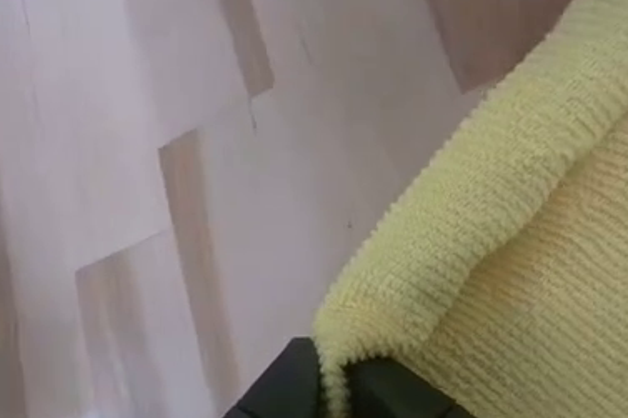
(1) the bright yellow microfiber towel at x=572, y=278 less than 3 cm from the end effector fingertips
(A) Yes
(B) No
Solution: (B) No
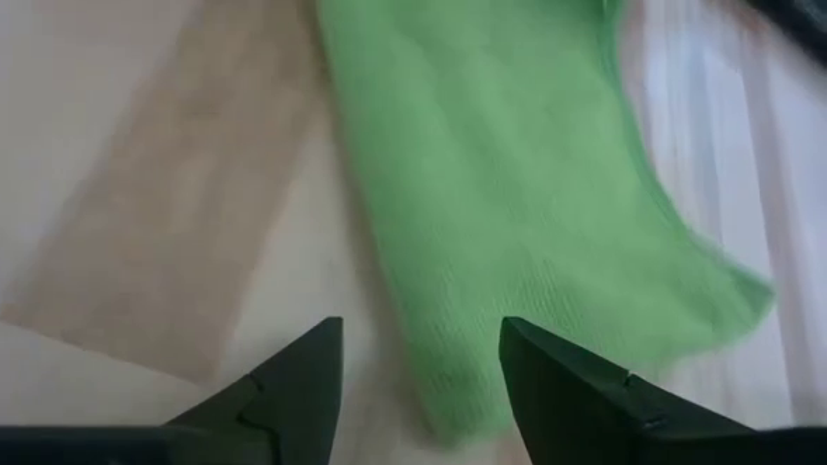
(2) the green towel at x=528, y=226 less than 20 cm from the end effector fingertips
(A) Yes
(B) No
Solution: (A) Yes
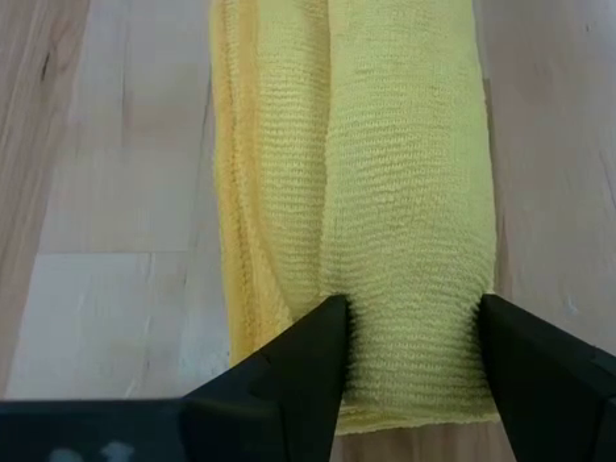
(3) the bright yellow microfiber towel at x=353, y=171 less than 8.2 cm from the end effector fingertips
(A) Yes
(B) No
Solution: (A) Yes
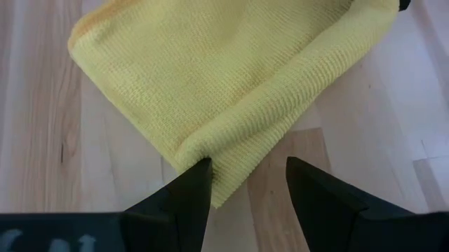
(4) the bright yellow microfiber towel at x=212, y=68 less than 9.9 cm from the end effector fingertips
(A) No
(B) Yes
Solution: (B) Yes
